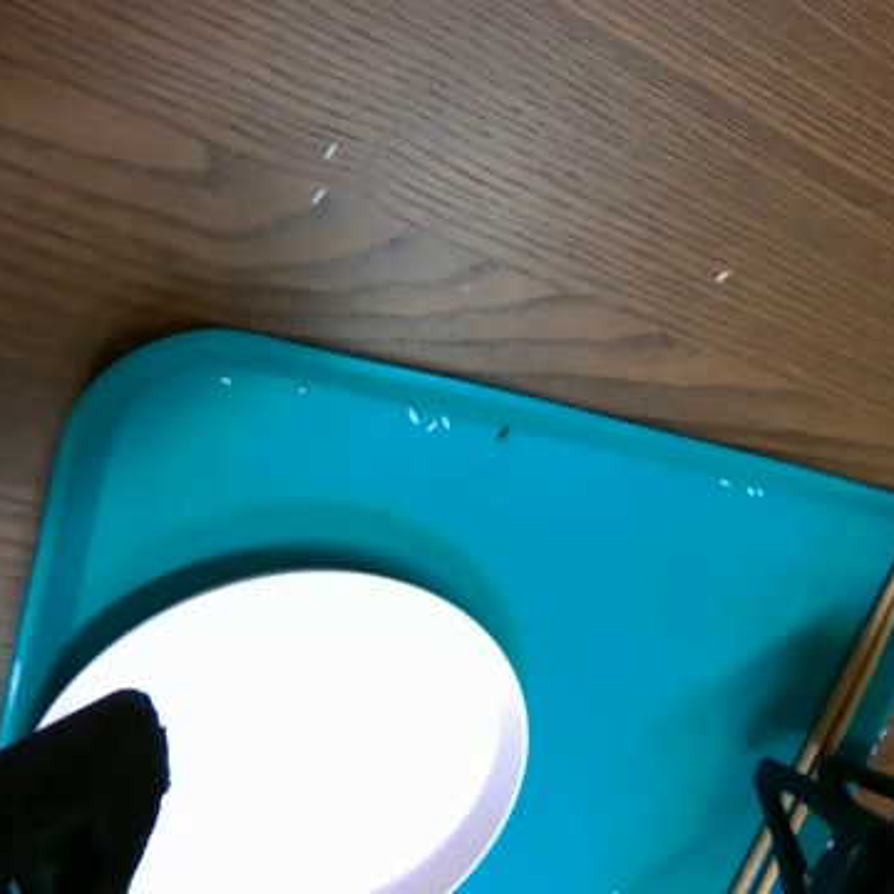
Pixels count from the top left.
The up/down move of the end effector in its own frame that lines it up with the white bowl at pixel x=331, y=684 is 5.6 in down.
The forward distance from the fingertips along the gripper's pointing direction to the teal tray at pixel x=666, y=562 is 9.2 in.
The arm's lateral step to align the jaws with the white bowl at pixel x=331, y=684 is 3.3 in left.
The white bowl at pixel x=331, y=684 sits 12.1 in from the camera.
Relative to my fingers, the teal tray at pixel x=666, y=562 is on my right.
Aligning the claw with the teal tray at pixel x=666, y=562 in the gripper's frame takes 2.0 in right and 5.2 in down.
